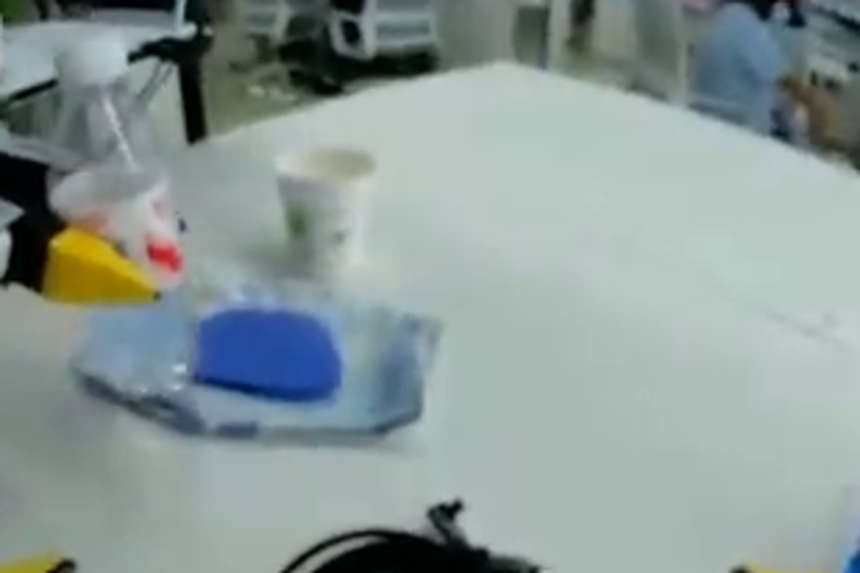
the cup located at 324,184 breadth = 5.6 cm
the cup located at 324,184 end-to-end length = 10.0 cm
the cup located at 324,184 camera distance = 38.1 cm
